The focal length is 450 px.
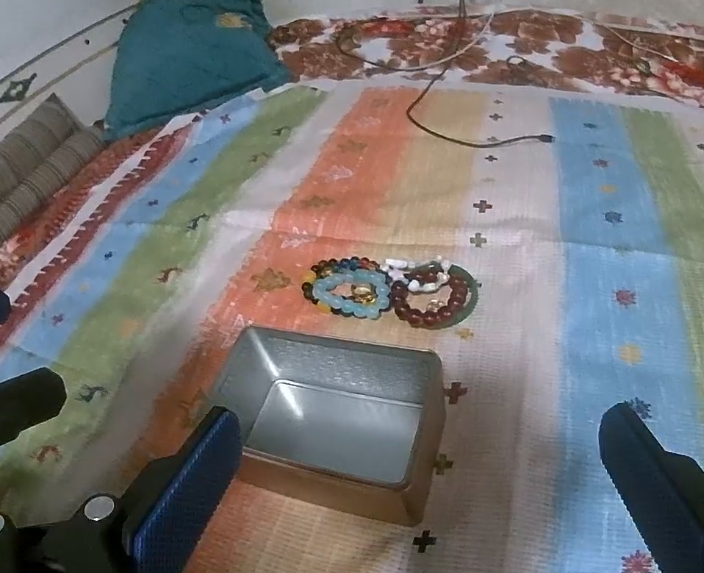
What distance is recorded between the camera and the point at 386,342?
14.42 inches

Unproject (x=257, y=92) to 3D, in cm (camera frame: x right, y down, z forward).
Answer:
(-19.6, -37.6, 81.9)

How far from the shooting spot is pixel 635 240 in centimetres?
38.4

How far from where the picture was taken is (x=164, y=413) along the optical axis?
34.0 cm

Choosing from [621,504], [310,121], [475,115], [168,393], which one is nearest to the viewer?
[621,504]

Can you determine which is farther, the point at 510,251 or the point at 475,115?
the point at 475,115

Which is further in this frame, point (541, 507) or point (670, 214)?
point (670, 214)

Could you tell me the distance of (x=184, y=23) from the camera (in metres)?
0.937

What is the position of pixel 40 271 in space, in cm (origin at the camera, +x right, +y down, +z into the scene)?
(-45.6, -2.3, 54.3)

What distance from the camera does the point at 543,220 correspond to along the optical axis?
0.433 metres

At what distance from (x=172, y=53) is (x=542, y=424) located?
3.315 ft

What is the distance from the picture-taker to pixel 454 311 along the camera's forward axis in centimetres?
37.5

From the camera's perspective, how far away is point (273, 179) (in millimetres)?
577

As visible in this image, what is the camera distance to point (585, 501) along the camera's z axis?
0.234 meters

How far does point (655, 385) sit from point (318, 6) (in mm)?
1153

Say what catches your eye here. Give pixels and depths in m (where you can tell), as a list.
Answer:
- teal cushion (186, 52): 0.861 m
- striped pillow (17, 170)
- empty silver tin box (333, 423): 0.313 m
- black cable (473, 145)
- striped cloth (663, 265): 0.357 m

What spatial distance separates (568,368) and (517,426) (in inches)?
2.59

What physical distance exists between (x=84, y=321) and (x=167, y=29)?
2.753 feet
